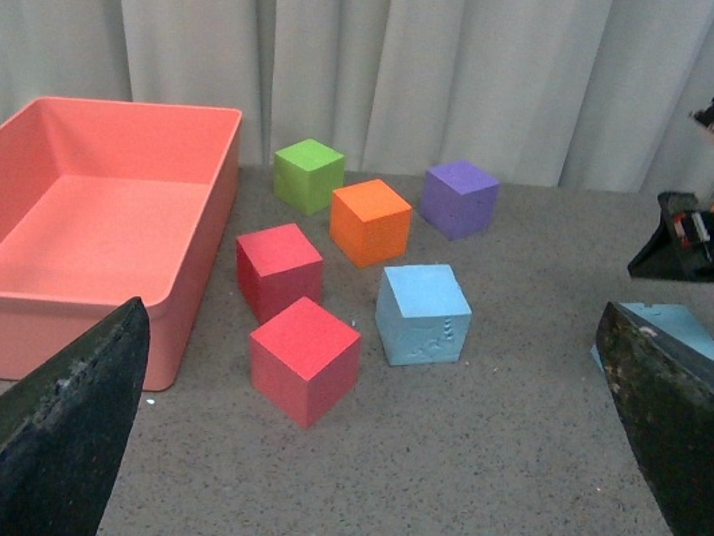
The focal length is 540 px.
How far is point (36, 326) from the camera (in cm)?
36.7
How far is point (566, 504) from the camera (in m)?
0.358
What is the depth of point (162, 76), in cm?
66.7
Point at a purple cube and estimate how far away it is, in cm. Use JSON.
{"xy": [459, 198], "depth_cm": 58.0}
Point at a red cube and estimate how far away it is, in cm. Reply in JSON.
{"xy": [303, 350], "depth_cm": 38.3}
